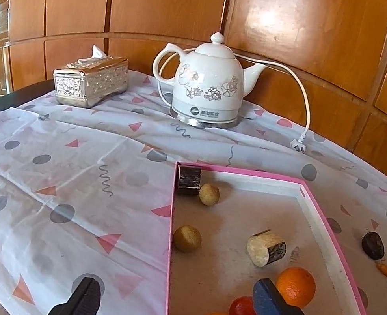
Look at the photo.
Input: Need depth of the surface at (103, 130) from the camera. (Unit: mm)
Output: The camera is 425 mm from the surface at (103, 130).
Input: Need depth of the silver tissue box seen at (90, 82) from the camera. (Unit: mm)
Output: The camera is 497 mm from the silver tissue box seen at (90, 82).
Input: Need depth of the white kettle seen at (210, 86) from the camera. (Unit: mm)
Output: The camera is 450 mm from the white kettle seen at (210, 86).
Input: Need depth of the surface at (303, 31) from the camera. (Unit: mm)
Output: The camera is 464 mm from the surface at (303, 31).
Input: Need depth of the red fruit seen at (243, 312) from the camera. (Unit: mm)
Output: The camera is 153 mm from the red fruit seen at (243, 312).
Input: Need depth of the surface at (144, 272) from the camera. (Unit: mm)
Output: The camera is 193 mm from the surface at (144, 272).
